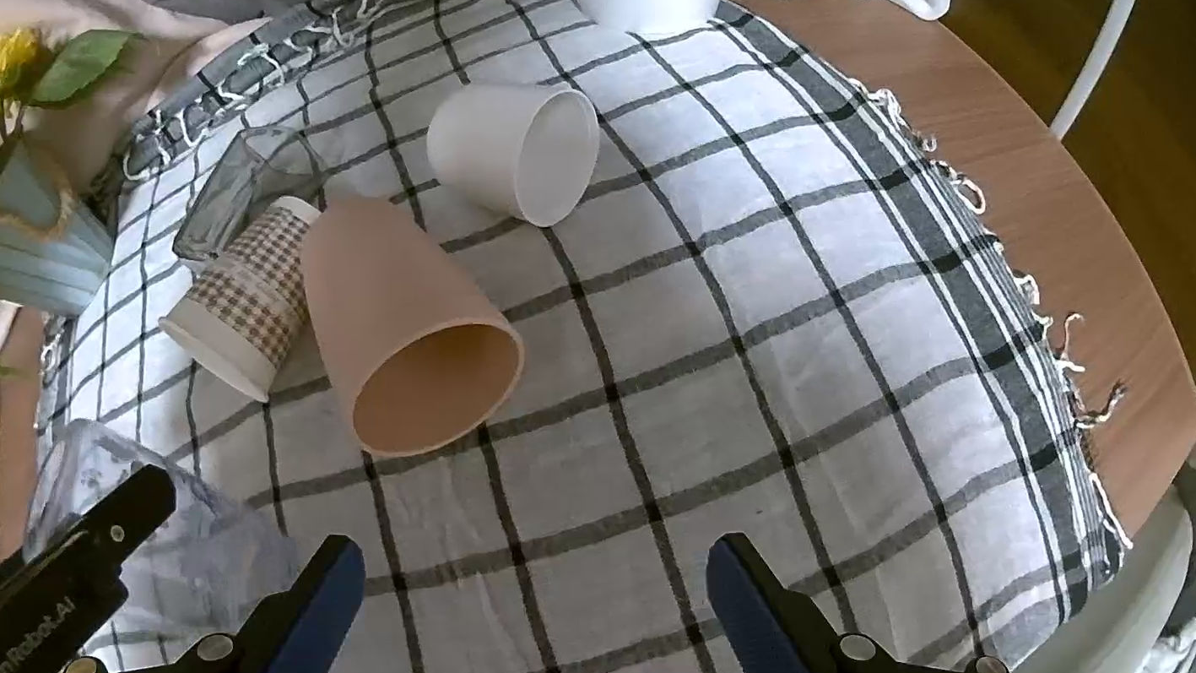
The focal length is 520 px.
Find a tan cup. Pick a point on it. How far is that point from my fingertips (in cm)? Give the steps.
Where the fingertips would meet: pixel (538, 544), depth ~ 12.9 cm
Tan cup: pixel (421, 360), depth ~ 23.3 cm
Forward = object depth - fingertip depth = 23.3 - 12.9 = 10.4 cm
Right of the fingertips ~ -5.2 cm
Down from the fingertips ~ -5.5 cm
Distance = sqrt(forward**2 + right**2 + down**2) = sqrt(10.4**2 + (-5.2)**2 + (-5.5)**2) = 12.9 cm
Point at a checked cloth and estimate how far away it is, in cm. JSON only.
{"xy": [777, 333], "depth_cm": 21.3}
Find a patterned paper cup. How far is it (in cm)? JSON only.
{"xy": [238, 322], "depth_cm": 21.3}
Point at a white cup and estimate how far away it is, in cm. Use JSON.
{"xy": [515, 146], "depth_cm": 20.1}
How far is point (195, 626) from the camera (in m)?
0.177
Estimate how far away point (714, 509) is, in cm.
19.8
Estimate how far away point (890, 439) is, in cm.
18.7
